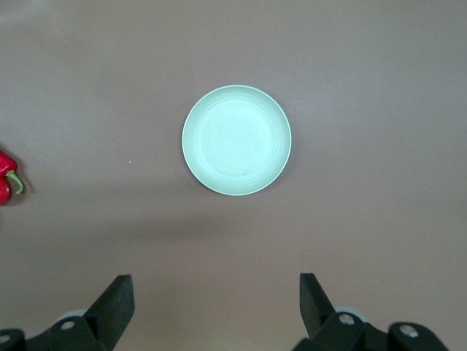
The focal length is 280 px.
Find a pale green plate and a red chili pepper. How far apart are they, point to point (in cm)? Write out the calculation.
Pale green plate: at (236, 140), depth ≈ 59.8 cm
Red chili pepper: at (8, 173), depth ≈ 60.6 cm
Gap across the image ≈ 50.0 cm
Depth gap = 60.6 - 59.8 = 0.8 cm
Straight-line distance = √(gap across the image² + depth gap²) = √(50.0² + 0.8²) = 50.0 cm
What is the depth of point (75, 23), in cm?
58.3
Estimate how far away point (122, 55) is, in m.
0.59
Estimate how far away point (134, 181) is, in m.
0.62
